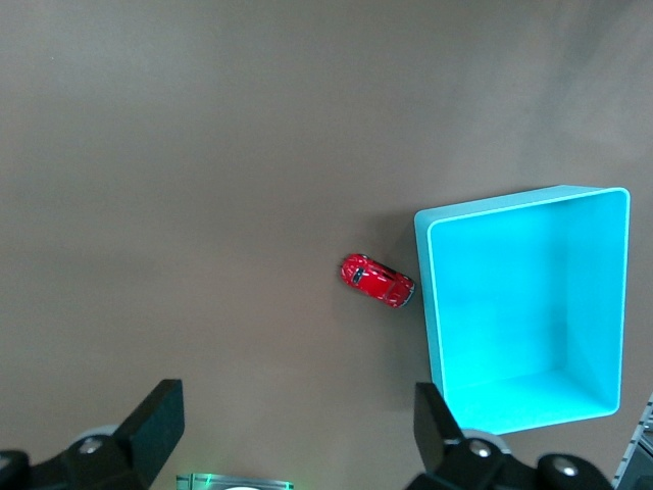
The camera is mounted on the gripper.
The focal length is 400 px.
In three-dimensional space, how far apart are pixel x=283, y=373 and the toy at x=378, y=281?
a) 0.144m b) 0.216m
b
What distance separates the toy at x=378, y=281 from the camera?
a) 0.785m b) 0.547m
b
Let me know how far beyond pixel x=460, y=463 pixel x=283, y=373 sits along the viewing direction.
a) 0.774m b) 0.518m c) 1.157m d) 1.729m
b
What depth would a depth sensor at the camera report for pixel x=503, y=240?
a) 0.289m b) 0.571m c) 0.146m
b
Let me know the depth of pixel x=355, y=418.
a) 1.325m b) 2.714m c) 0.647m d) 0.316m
c
